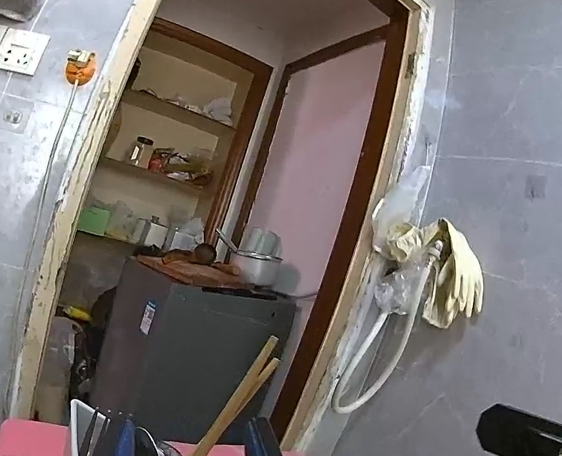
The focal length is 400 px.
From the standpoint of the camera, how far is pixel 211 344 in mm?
1192

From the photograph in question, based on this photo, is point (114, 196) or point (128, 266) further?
point (114, 196)

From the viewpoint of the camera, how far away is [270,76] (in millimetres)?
2170

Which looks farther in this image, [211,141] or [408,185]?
[211,141]

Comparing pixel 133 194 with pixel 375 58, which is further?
pixel 133 194

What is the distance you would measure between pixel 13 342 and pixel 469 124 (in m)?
1.211

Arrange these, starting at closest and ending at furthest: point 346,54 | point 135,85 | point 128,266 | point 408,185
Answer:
point 408,185 → point 128,266 → point 346,54 → point 135,85

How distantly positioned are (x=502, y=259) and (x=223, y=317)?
32.74 inches

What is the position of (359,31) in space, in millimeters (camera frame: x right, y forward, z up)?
(391, 1617, 893)

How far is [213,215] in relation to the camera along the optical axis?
2072 millimetres

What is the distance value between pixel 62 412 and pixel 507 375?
1662mm

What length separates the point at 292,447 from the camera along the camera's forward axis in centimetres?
95.4

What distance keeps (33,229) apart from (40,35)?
36.5cm

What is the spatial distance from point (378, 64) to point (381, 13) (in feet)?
0.996

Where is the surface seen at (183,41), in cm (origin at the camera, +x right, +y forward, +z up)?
(-44.5, 191.4, 101.7)

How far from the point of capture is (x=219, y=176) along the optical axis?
2.132 meters

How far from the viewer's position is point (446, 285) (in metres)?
0.841

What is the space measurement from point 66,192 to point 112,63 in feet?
0.859

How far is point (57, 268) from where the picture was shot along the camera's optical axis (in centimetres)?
62.7

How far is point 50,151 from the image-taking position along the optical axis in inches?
23.58

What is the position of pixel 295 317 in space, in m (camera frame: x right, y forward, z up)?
(0.053, 1.387, -0.315)

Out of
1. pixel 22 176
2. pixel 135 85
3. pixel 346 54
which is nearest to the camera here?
pixel 22 176

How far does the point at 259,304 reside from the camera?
1.288 m
